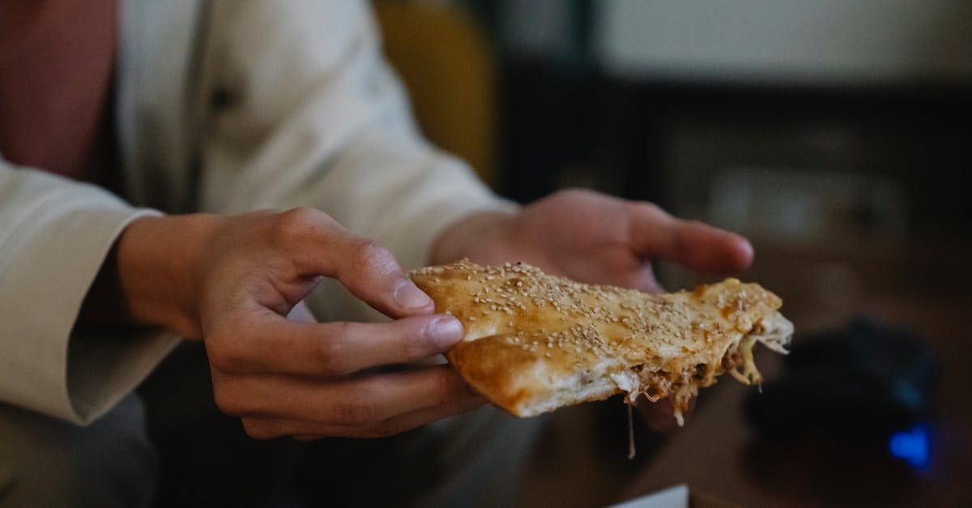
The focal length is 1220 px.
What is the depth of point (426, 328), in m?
0.450
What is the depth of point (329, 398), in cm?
46.3
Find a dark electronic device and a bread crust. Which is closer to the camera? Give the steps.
Dark electronic device: pixel (849, 386), depth ≈ 63.5 cm
Bread crust: pixel (594, 335), depth ≈ 48.6 cm
Comparison: 48.6 < 63.5
Closer to the camera: bread crust
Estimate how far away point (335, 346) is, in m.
0.440
